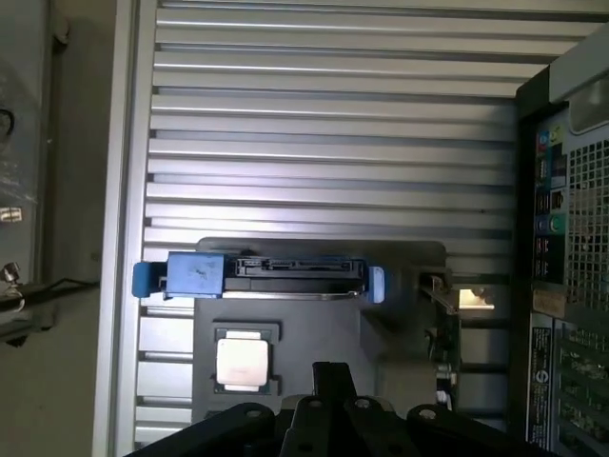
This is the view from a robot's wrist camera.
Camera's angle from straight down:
4 degrees
